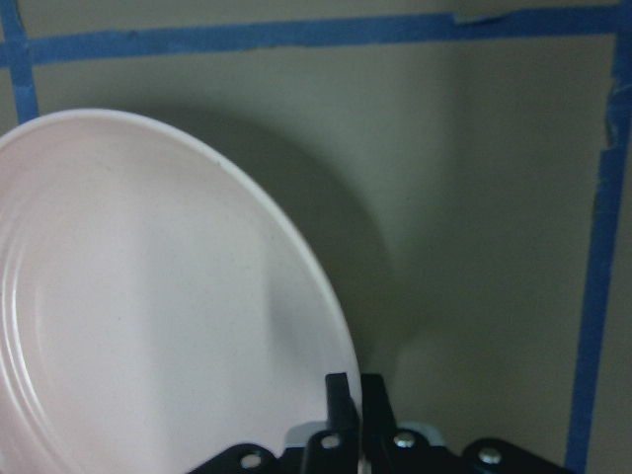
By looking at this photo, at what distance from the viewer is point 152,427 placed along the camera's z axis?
0.647 ft

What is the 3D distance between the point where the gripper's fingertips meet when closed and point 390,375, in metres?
0.049

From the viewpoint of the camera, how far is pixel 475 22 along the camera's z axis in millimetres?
171

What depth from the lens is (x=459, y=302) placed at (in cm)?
19.5

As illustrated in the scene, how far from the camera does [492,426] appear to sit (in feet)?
0.675

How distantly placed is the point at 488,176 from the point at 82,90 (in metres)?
0.170

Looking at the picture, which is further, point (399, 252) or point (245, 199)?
point (399, 252)

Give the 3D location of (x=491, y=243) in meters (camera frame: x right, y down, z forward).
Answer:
(0.071, 0.002, 0.188)

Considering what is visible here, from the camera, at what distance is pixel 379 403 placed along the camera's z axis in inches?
5.34

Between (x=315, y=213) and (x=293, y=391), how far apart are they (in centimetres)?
7.1

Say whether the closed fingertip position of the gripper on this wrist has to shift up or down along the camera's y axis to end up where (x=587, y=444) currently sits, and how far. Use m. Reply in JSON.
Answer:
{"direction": "down", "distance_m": 0.035}

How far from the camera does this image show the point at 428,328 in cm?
19.9

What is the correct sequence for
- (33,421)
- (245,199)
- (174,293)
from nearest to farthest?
1. (245,199)
2. (174,293)
3. (33,421)

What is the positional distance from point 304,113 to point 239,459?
5.08 inches

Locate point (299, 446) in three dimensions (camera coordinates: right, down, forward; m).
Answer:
(-0.005, 0.055, 0.120)

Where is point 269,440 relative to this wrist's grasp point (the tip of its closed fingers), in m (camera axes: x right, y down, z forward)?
(-0.032, 0.022, 0.020)

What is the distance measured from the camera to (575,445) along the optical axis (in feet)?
0.671

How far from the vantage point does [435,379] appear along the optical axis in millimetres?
204

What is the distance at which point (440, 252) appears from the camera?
0.191 m

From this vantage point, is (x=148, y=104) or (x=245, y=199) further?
(x=148, y=104)

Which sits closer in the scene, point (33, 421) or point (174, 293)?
point (174, 293)

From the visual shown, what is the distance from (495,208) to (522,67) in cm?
5.4

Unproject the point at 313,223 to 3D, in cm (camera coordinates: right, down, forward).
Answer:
(-0.2, -0.6, 19.4)

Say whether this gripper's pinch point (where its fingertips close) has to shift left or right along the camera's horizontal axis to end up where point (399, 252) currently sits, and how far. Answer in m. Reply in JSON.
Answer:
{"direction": "right", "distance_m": 0.022}

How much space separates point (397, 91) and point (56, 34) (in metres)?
0.140

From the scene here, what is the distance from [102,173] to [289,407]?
113 millimetres

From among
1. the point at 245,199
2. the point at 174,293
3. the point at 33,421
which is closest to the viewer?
the point at 245,199
